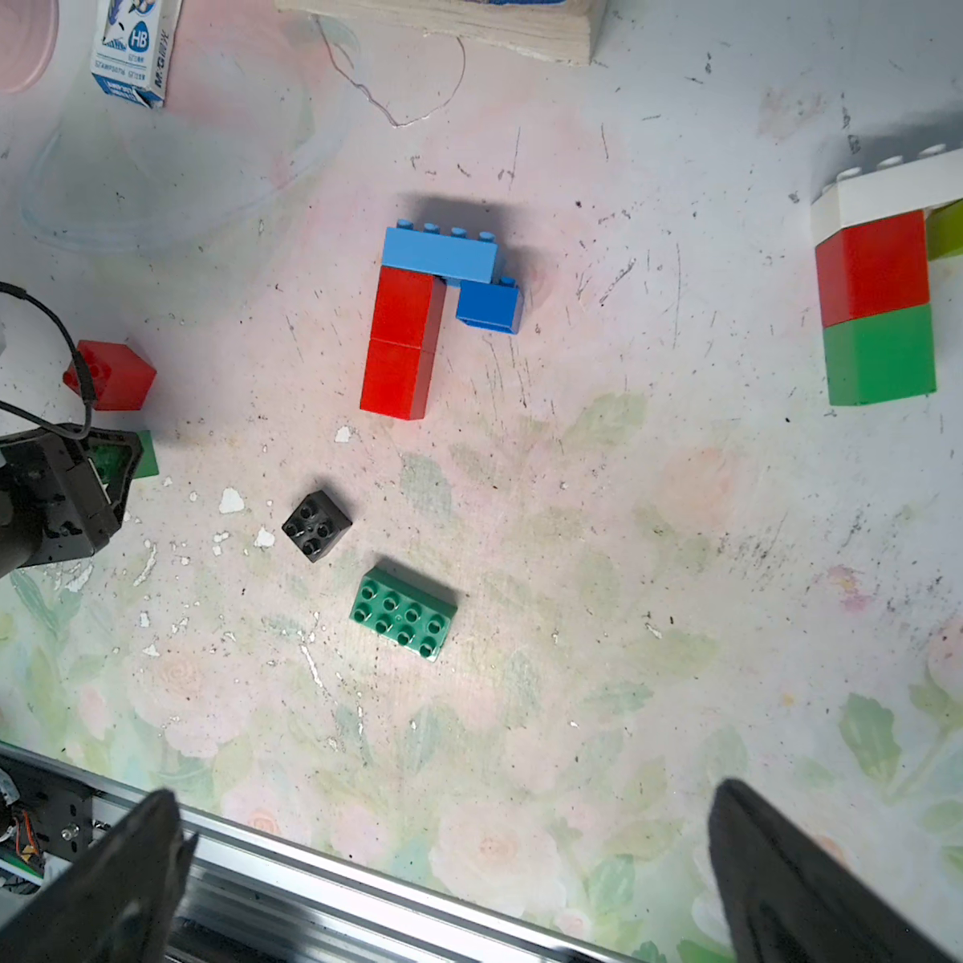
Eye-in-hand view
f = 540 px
**Question:** Move the end effector until it points at the wide green brick seen at (883, 346) — how far in each direction, sideways and vertical? Give it in cm. Number only. Count right and down as positive.
**Answer:** (21.0, -3.3)

**Question:** Could you estimate how far the wide green brick seen at (883, 346) is from the camera? Give it in cm. Number only.
**Answer:** 25.6

